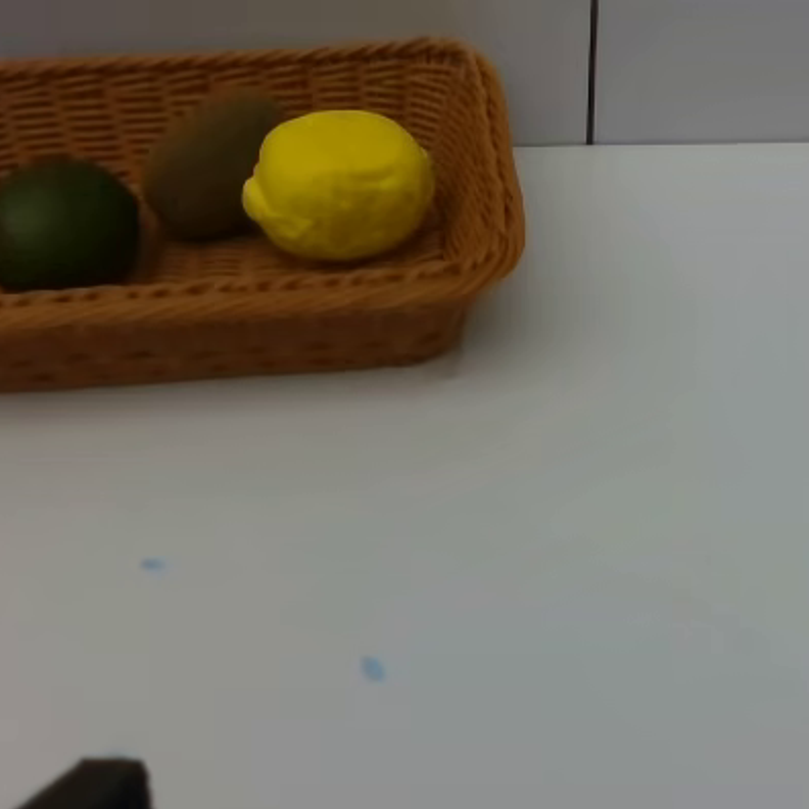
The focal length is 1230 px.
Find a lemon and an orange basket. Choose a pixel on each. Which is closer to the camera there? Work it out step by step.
Lemon: at (340, 188), depth ≈ 54.0 cm
Orange basket: at (229, 307), depth ≈ 47.9 cm
Depths: 47.9 < 54.0
Closer to the camera: orange basket
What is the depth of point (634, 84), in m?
0.64
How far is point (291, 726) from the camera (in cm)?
42.8
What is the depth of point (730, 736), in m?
0.42
